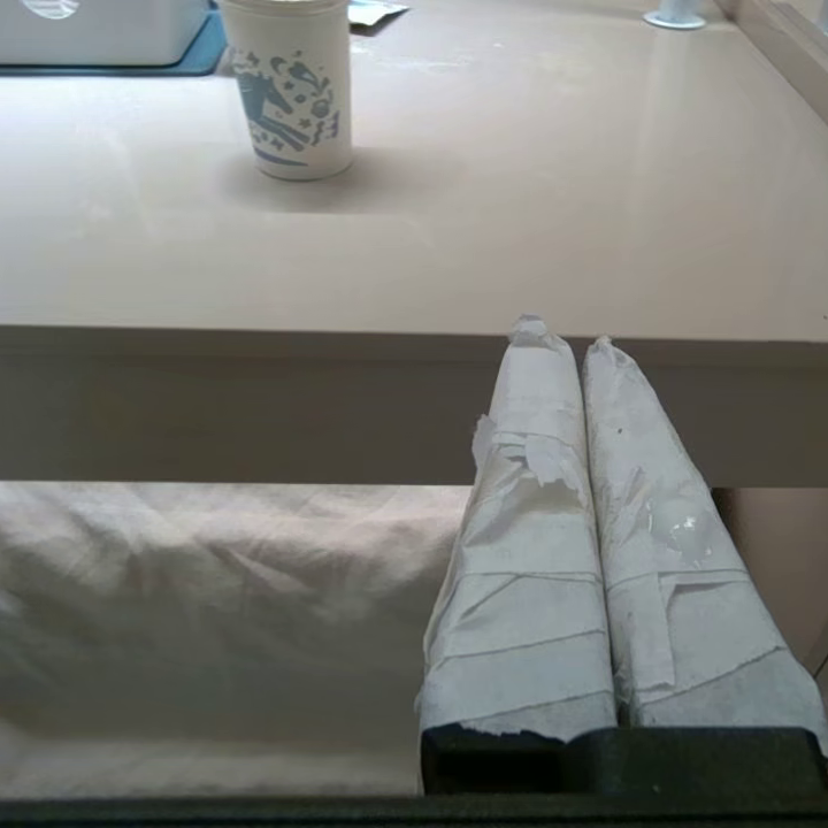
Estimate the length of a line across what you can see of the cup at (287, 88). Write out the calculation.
True size ≈ 5.6 cm
Opposite edges: (239, 90), (350, 87)
Apparent size = sqrt((350 - 239)^2 + (90 - 87)^2) = 111 px
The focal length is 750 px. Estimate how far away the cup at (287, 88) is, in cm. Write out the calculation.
Distance = focal length * true size / apparent size = 750 * 5.6 / 111 = 37.8 cm
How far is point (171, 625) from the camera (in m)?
0.632
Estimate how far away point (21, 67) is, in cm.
51.3
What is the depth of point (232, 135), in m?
0.451
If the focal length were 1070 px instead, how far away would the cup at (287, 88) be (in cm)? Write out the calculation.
Distance = focal length * true size / apparent size = 1070 * 5.6 / 111 = 54.0 cm
